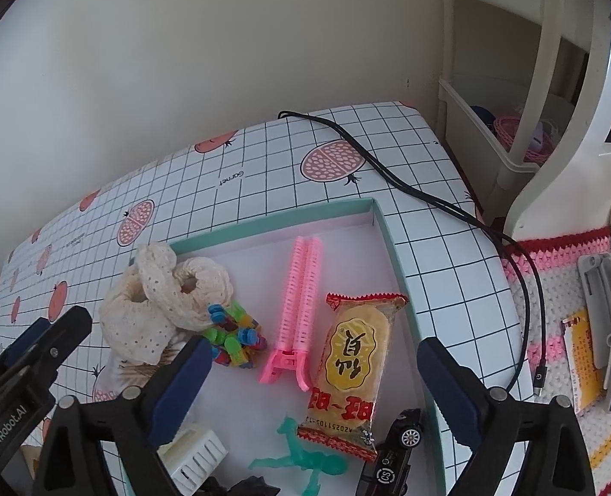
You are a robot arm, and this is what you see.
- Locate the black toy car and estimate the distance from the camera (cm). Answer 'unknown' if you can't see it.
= (393, 462), 10.0 centimetres
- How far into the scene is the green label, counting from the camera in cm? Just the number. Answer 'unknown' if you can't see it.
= unknown
